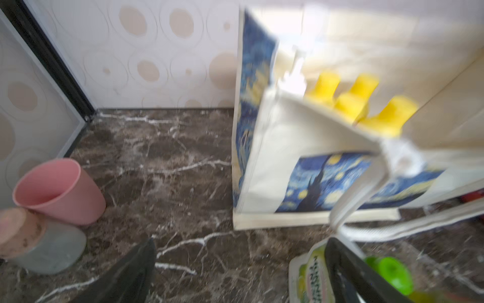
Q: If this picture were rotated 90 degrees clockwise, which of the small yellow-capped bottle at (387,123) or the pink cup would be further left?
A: the pink cup
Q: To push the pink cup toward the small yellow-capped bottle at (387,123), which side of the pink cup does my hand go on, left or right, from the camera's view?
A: left
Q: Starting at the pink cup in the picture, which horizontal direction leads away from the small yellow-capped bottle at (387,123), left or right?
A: left
